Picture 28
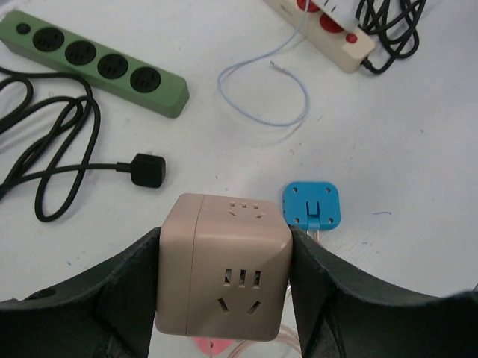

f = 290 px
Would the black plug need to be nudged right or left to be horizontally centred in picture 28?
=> right
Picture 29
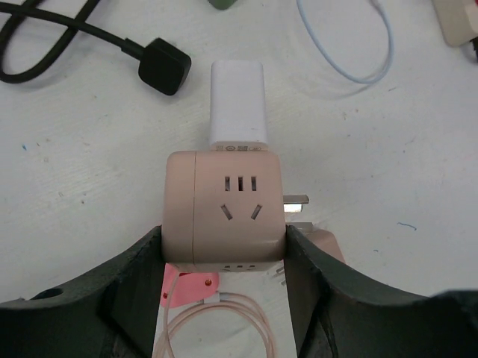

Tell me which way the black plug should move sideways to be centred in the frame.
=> right
